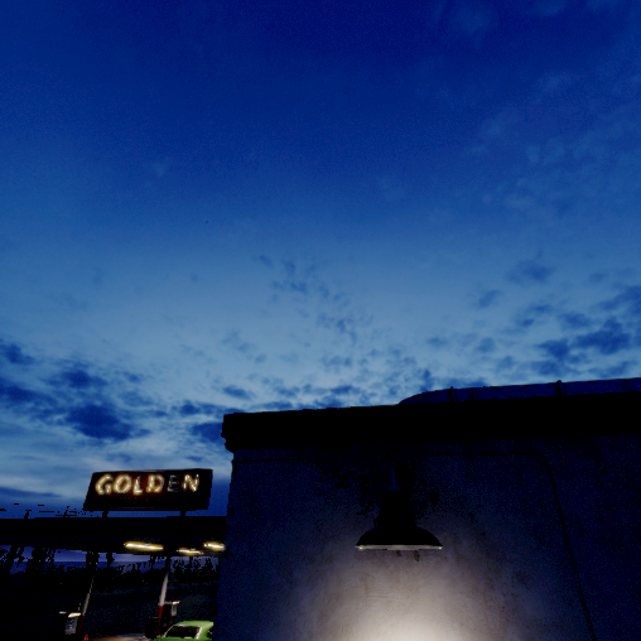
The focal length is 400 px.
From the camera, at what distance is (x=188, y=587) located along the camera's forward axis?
58.5 metres

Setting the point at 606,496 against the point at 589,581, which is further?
the point at 606,496

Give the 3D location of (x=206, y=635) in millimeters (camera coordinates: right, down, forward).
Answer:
(-4248, 11792, 14360)

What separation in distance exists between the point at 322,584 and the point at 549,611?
1315mm

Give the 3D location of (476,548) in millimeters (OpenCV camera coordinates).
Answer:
(966, 1434, 2443)

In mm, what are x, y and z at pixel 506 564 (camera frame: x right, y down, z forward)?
(1122, 1493, 2371)

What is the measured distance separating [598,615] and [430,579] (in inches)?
35.5

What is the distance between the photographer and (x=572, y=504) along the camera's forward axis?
2.48 m

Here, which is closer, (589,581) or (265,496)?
(589,581)

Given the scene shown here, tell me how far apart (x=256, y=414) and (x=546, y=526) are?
6.83 feet

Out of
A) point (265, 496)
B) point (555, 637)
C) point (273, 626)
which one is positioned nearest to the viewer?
point (555, 637)

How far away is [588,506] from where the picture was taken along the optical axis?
2.46 m

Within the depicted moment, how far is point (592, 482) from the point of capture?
8.29 ft

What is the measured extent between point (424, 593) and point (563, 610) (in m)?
0.76

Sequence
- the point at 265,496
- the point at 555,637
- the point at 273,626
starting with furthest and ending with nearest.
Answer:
the point at 265,496 → the point at 273,626 → the point at 555,637

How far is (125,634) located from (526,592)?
92.8 ft

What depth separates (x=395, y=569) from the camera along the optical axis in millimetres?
2456

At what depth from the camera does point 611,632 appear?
2124 mm

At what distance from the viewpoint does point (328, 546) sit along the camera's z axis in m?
2.59

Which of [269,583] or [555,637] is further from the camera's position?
[269,583]

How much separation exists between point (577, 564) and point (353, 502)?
135 cm

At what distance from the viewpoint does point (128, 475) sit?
1685 cm

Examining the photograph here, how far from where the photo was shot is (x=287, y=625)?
7.86 ft
